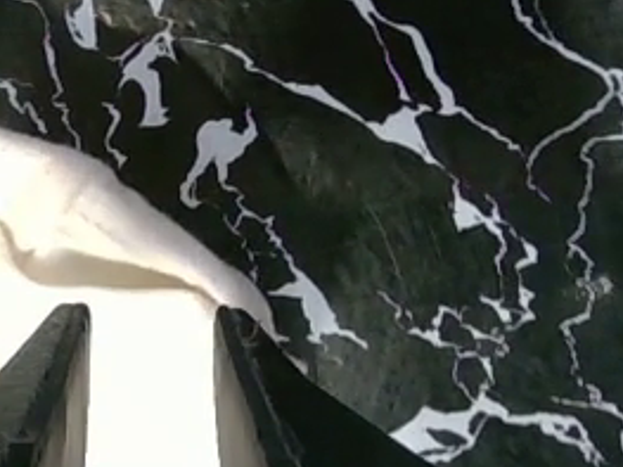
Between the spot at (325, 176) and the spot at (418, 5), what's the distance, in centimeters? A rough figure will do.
About 4 cm.
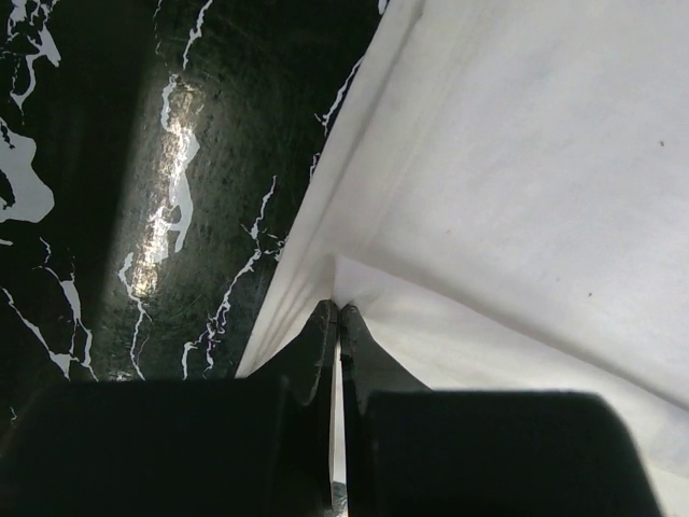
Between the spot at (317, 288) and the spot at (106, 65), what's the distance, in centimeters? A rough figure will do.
About 10 cm.
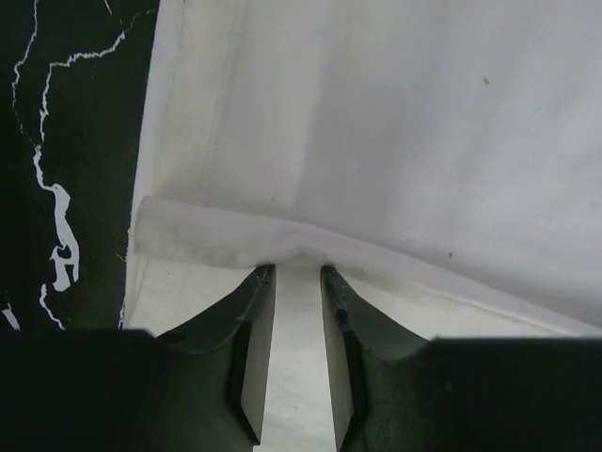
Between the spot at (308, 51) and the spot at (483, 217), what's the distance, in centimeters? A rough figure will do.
About 9 cm.
